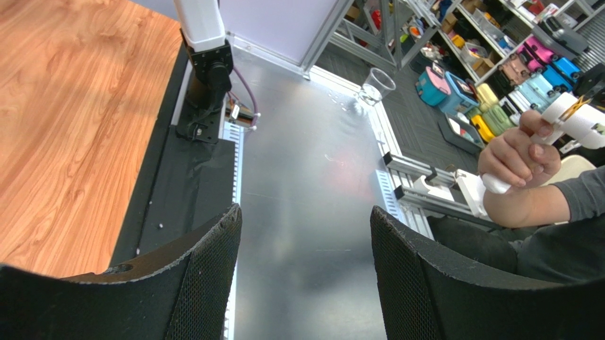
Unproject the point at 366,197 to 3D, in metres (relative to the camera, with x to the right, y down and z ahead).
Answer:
(0.131, 0.053, 0.676)

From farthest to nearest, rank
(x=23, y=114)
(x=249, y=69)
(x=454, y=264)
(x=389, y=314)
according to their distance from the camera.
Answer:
1. (x=249, y=69)
2. (x=23, y=114)
3. (x=389, y=314)
4. (x=454, y=264)

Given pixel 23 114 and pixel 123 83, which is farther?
pixel 123 83

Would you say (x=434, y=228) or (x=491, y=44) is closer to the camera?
(x=434, y=228)

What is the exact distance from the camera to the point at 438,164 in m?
2.844

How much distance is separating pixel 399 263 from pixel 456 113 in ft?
13.370

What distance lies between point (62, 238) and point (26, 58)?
30.9cm

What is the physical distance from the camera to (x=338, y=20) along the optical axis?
0.777m

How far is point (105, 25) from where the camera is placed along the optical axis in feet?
1.931

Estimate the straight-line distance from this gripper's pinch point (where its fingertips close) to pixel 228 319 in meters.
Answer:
0.306

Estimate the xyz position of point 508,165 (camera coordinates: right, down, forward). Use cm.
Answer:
(24.9, -0.9, 37.4)

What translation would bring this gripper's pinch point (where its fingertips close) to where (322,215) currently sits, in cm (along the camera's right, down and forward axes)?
(3.0, 6.1, 42.8)

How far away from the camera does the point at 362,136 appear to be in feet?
2.691

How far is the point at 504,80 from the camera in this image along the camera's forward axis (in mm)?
3651

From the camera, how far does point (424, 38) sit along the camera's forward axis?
2.728 m

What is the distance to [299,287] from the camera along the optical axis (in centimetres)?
46.3

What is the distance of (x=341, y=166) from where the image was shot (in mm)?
696

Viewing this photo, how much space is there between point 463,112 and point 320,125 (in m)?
3.571

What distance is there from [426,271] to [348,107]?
32.77 inches

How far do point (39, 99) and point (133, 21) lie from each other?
292mm

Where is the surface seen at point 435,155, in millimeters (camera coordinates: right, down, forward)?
(1229, -171, 2922)

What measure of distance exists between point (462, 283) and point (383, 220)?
0.201ft

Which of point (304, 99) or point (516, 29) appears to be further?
point (516, 29)

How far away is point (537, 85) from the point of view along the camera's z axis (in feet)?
10.607

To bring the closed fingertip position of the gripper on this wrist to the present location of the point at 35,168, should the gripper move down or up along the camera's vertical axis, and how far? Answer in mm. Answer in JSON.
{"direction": "up", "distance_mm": 24}

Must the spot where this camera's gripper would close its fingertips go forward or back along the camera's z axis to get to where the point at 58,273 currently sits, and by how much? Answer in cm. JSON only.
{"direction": "forward", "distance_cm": 18.0}

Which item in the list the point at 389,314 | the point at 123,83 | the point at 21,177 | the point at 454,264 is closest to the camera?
the point at 454,264
